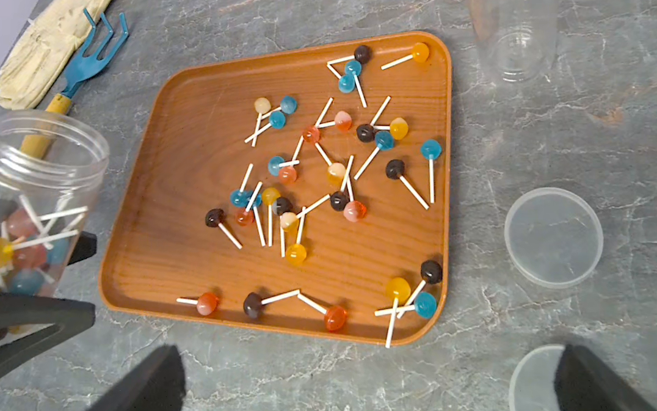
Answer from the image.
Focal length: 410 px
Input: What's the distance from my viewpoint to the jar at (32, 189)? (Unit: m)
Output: I'd say 0.209 m.
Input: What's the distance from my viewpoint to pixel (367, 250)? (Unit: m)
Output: I'd say 0.301 m.
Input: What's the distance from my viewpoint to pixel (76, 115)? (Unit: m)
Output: I'd say 0.514 m.
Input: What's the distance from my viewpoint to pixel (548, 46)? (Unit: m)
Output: I'd say 0.257 m.
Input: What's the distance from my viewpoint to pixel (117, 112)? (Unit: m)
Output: I'd say 0.481 m.
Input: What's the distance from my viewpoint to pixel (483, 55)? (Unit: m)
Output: I'd say 0.276 m.
